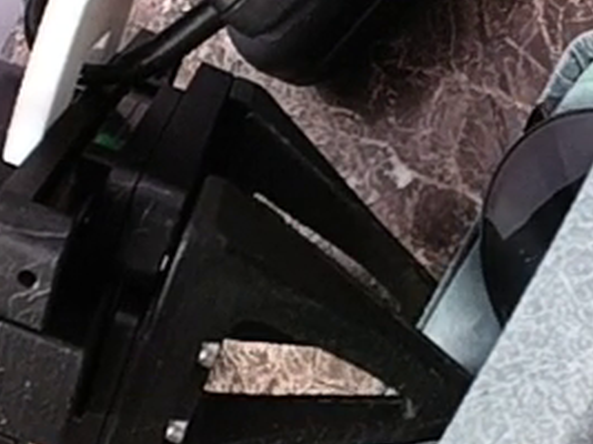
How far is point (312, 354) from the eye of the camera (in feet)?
0.739

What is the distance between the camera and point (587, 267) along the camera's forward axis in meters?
0.081

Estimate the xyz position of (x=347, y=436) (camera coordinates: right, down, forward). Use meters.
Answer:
(0.010, 0.045, 0.154)

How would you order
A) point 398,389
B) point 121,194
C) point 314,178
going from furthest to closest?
point 314,178, point 398,389, point 121,194

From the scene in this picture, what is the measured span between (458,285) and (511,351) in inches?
3.73

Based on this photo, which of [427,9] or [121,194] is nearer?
[121,194]

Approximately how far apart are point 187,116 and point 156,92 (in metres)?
0.010

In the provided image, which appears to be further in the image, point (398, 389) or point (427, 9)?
point (427, 9)

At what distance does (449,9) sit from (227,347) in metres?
0.130

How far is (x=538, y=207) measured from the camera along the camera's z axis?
160 millimetres

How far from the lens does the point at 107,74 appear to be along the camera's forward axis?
140 mm

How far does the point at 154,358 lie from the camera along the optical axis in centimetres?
12.8

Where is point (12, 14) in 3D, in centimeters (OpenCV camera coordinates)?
(-20.9, -15.3, 52.2)

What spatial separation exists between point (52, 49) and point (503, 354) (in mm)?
88

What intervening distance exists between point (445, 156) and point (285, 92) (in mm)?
77

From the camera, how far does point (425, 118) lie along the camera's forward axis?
0.217 metres

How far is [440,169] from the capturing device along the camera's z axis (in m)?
0.209

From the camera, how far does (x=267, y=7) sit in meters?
0.119

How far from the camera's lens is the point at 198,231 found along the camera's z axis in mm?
118

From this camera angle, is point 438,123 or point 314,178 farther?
point 438,123

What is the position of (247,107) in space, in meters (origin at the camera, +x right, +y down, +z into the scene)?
(-0.011, -0.025, 0.169)

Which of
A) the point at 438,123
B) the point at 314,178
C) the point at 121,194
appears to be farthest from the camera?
the point at 438,123

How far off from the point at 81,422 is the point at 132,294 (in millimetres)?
27
